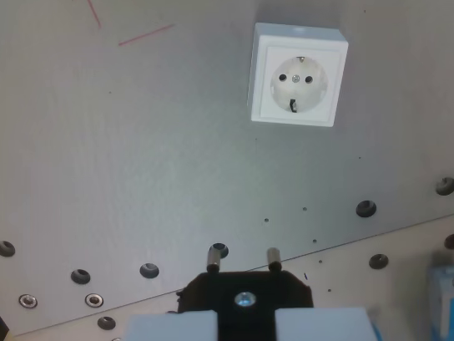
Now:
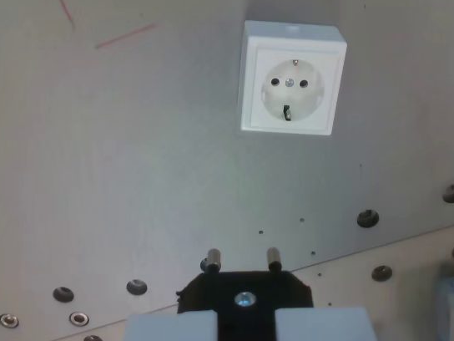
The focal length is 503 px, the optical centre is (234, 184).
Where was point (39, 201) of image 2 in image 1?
[62, 187]
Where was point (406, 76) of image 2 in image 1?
[402, 75]
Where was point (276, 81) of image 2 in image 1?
[284, 77]
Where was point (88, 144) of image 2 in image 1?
[109, 134]
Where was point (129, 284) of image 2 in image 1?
[142, 268]
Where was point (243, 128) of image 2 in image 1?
[253, 119]
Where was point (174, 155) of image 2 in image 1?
[187, 145]
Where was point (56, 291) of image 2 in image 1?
[73, 273]
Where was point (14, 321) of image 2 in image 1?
[33, 301]
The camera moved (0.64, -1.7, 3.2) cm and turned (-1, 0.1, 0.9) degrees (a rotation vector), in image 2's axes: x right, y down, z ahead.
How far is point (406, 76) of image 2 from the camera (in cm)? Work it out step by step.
In image 1: (402, 75)
Lens distortion: small
Corrected for the turn = (402, 75) rotated by (1, -0.1, -0.9) degrees = (400, 63)
Shift in y = 63 − 76 = -13 px
Pixels from centre = 63 − 184 = -121 px
Depth = (focal length × move down − pixels from centre × move ahead) / shift = (503 × (-1.7) − (-121) × 3.2) / (-13) = (-855.1 − (-387.2)) / (-13) = -467.9 / (-13) = 36.0 cm
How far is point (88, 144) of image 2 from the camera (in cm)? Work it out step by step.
In image 1: (109, 134)
Lens distortion: small
Corrected for the turn = (109, 134) rotated by (1, -0.1, -0.9) degrees = (107, 127)
Shift in x = 107 − 88 = 19 px
Pixels from centre = 107 − 234 = -127 px
Depth = (focal length × move right − pixels from centre × move ahead) / shift = (503 × 0.64 − (-127) × 3.2) / 19 = (321.92 − (-406.4)) / 19 = 728.32 / 19 = 38.3 cm
